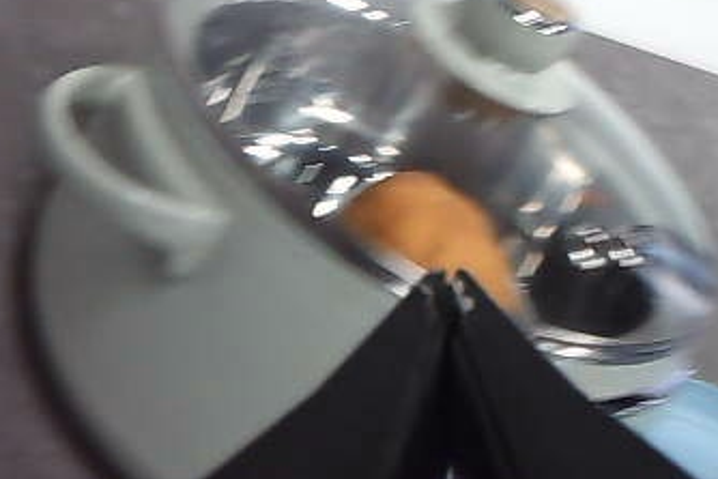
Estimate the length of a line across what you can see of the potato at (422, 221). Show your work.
True size ≈ 6.6 cm
Opposite edges: (366, 191), (515, 273)
Size in the image = sqrt((515 - 366)^2 + (273 - 191)^2) = 170 px
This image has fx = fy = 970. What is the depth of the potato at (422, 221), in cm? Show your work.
Distance from the camera = focal length * true size / size in the image = 970 * 6.6 / 170 = 37.7 cm
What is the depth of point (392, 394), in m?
0.095
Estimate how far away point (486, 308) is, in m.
0.116
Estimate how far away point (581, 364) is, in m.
0.288
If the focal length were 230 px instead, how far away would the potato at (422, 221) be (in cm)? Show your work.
Distance from the camera = focal length * true size / size in the image = 230 * 6.6 / 170 = 8.9 cm
